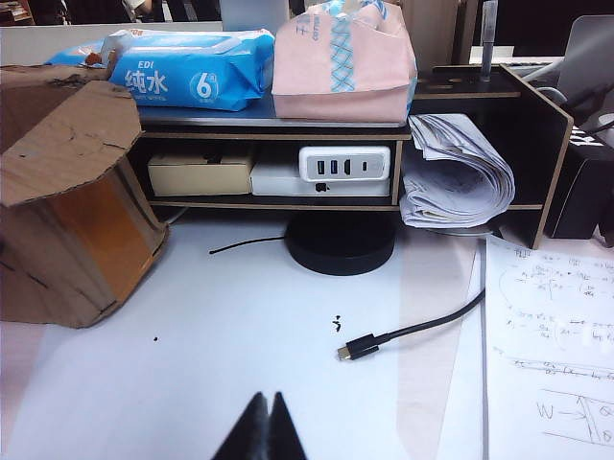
Can you tell me which is farther away, the surface at 324,175 or the surface at 281,365?
The surface at 324,175.
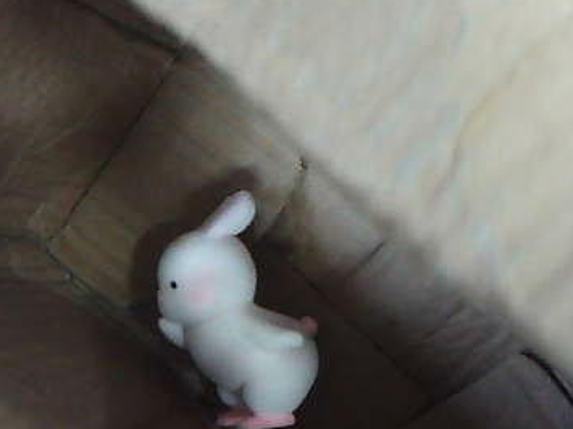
Can you tell me which is farther away, the surface at 539,242 or the surface at 66,62?
The surface at 66,62.
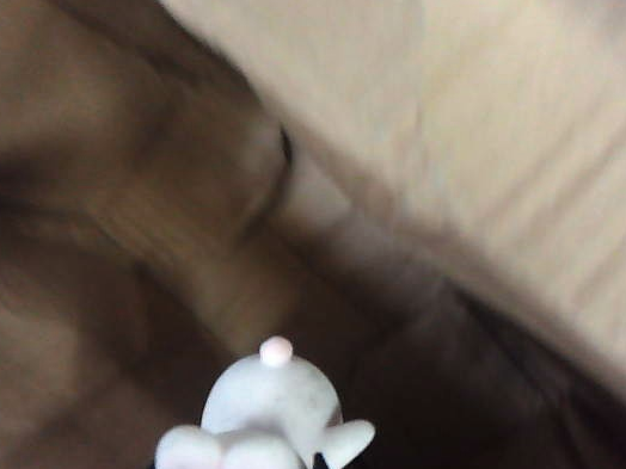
Can you tell me which is farther away, the surface at 179,198 or the surface at 559,343?
The surface at 179,198.
